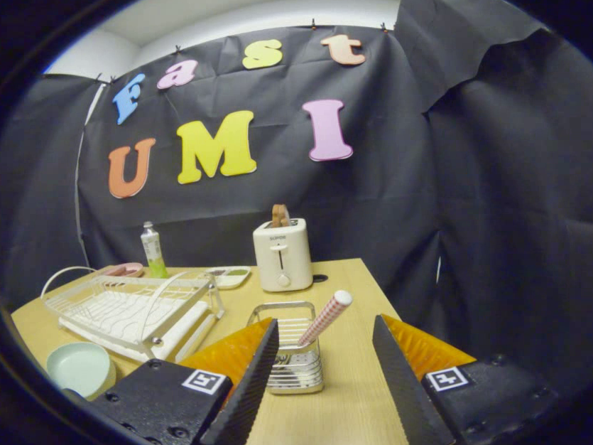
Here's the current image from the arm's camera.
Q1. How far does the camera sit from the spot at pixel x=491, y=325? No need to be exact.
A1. about 438 mm

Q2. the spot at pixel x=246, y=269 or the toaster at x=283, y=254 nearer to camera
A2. the toaster at x=283, y=254

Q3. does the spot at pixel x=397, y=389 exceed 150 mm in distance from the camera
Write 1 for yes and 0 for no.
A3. 0

